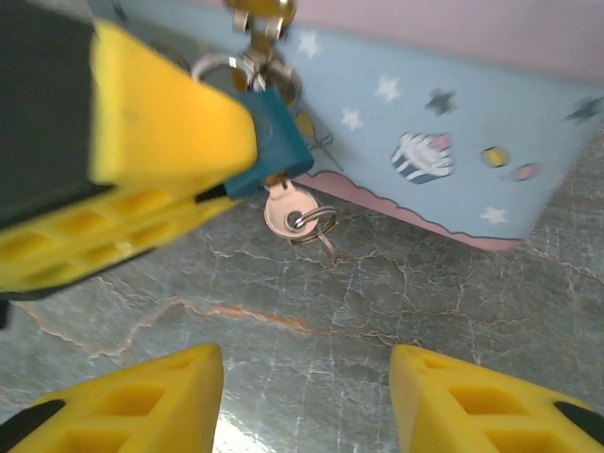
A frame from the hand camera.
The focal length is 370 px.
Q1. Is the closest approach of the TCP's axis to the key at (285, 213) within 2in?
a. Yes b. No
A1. a

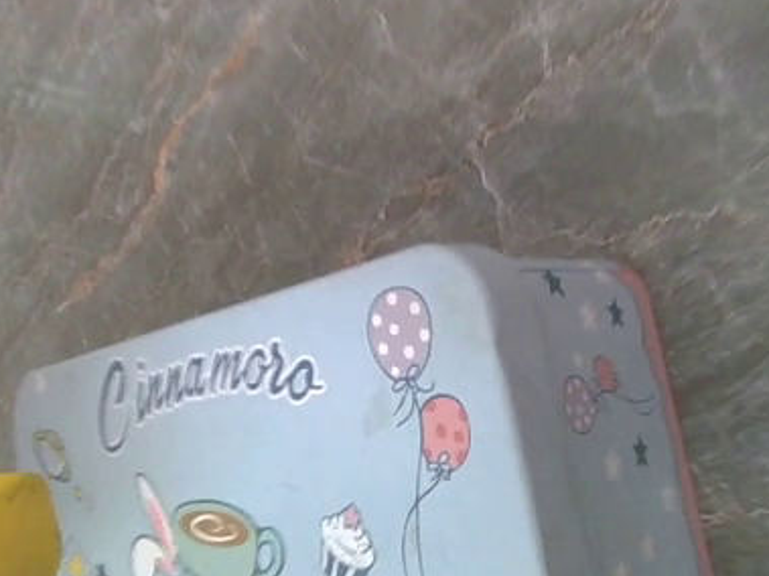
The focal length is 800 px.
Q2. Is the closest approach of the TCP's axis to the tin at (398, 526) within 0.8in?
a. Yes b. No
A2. b

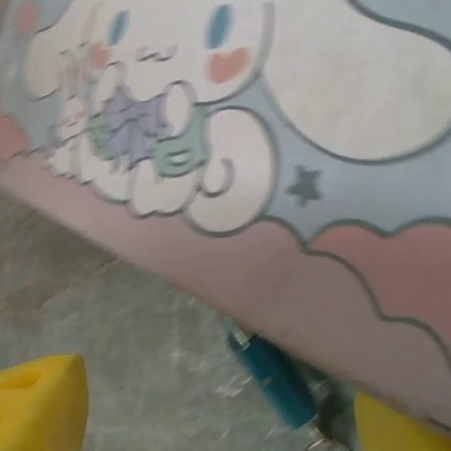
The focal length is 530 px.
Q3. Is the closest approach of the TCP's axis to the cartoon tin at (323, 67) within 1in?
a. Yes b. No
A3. b

